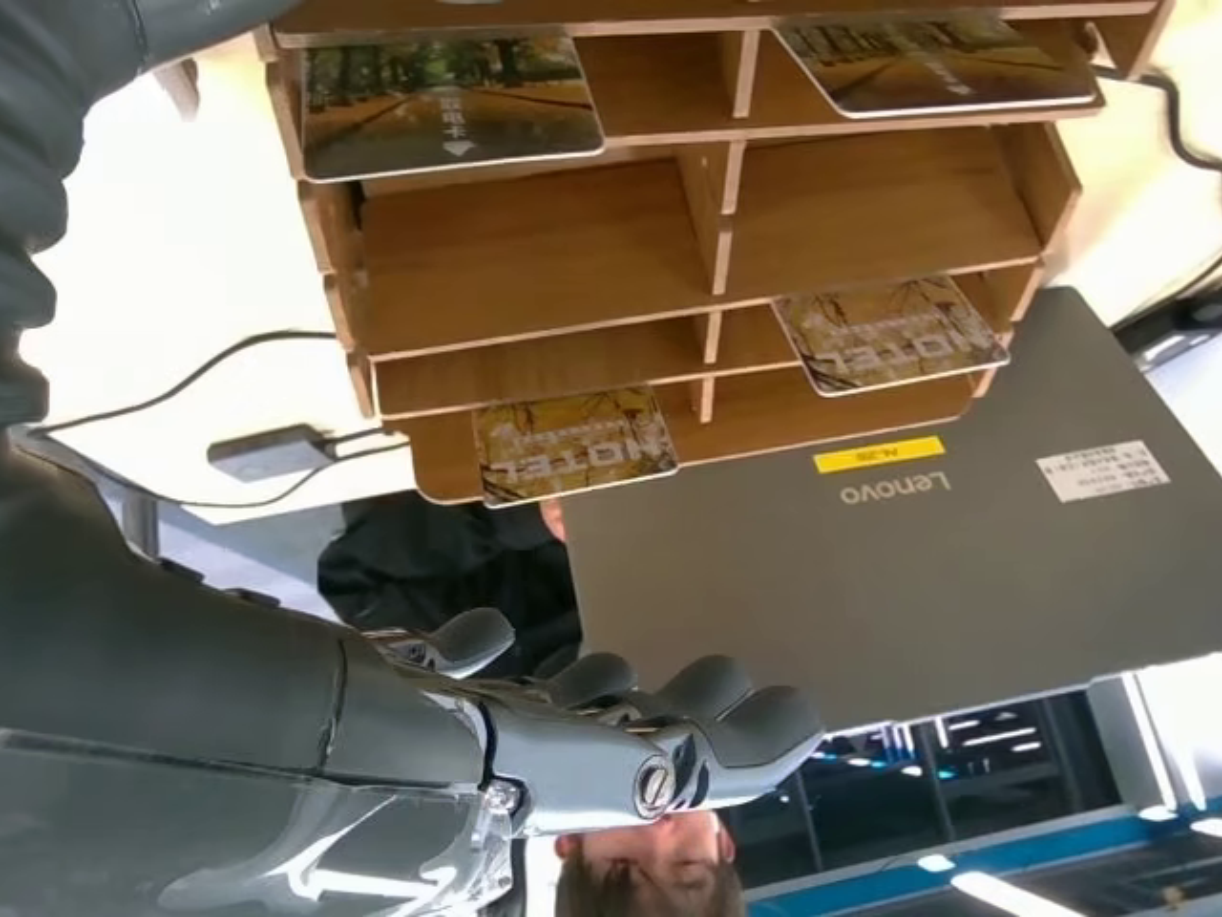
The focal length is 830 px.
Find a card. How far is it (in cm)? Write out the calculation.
Position in the image: (569, 444)
Opposite edges: (480, 459), (666, 428)
Apparent span = sqrt((666 - 480)^2 + (459 - 428)^2) = 189 px
True span: about 5.2 cm
Distance from the camera = focal length * true span / apparent span = 830 * 5.2 / 189 = 22.8 cm
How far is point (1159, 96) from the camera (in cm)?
35.4
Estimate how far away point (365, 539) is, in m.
0.94
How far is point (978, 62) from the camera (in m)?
0.17
